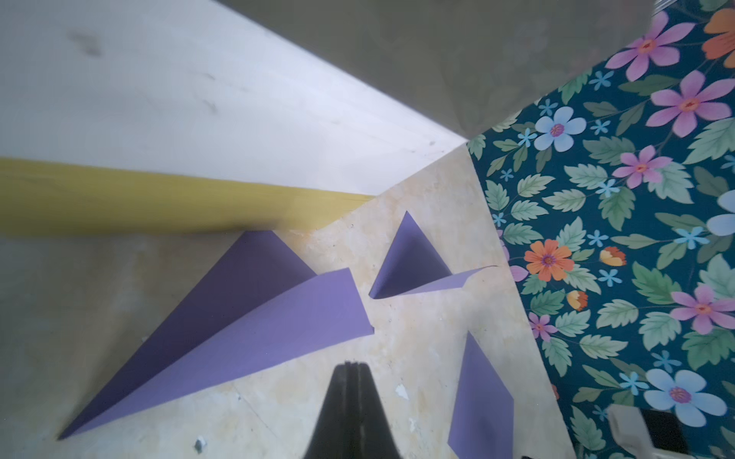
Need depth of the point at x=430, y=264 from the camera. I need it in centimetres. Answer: 36.6 centimetres
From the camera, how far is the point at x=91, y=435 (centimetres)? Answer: 11.8 centimetres
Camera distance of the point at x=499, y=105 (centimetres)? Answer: 11.4 centimetres
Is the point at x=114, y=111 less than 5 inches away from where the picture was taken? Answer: yes
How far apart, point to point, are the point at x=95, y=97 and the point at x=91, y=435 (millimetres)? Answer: 145 millimetres
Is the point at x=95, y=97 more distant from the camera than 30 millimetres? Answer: yes
